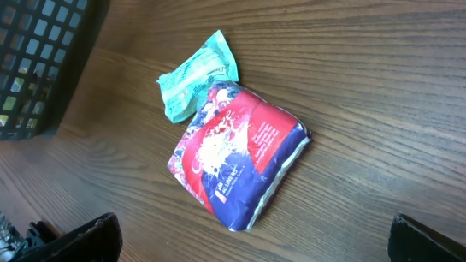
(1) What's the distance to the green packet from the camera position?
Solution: 35.8cm
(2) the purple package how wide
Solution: 12.3cm
